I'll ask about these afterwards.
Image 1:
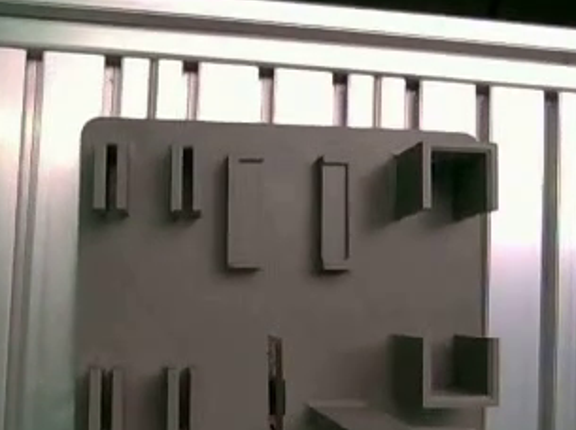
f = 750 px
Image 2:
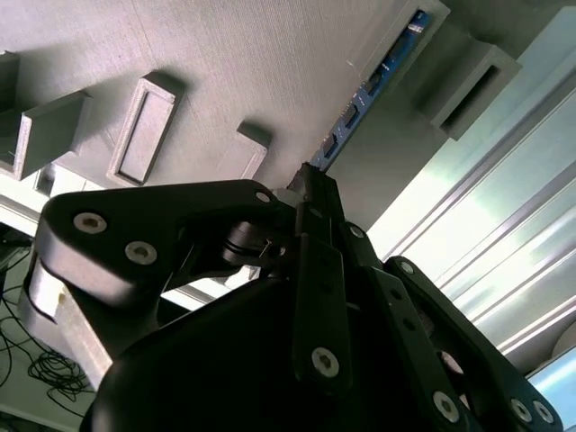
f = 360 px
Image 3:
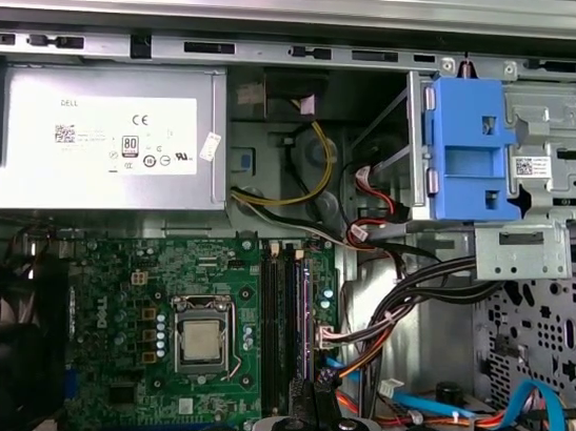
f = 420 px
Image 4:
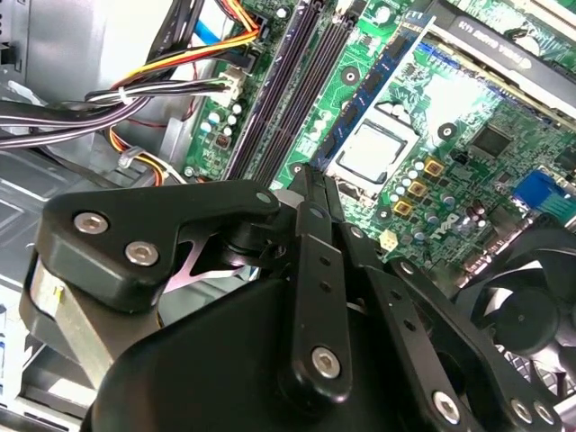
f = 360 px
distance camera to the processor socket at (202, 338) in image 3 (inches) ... 13.8
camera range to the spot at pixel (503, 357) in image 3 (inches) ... 14.4
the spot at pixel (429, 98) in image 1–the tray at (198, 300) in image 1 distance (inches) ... 6.5
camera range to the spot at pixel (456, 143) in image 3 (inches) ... 9.2
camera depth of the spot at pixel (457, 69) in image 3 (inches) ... 9.6
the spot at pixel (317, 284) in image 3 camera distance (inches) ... 14.5
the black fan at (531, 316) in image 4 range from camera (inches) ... 7.2
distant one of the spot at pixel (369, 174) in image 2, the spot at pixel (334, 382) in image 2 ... spot at pixel (369, 174) in image 2
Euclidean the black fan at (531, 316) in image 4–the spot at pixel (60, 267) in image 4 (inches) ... 8.3
